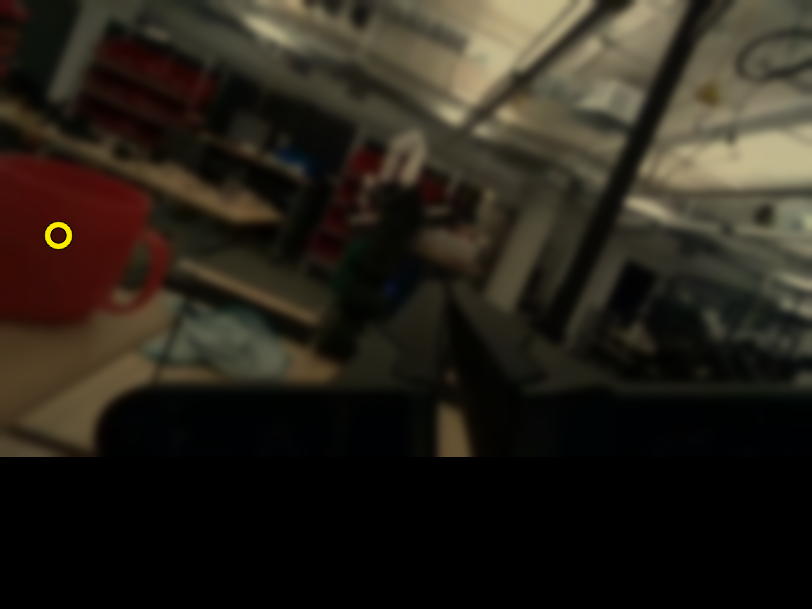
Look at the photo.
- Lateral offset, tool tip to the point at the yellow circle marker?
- left: 0.222 m
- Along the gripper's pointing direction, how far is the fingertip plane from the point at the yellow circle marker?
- ~0.132 m
